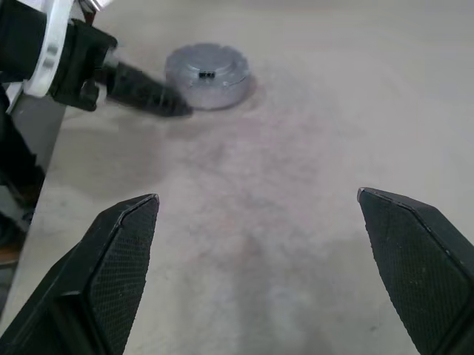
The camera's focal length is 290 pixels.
Does the lid near 206,62 fit in 7.5 in of space side to side?
yes
the motor housing near 209,92, width
Tell me briefly.
The motor housing near 209,92: about 3.7 in.
How far is the lid near 206,62 from where the picture was taken? Tell me briefly.
12.3 in.
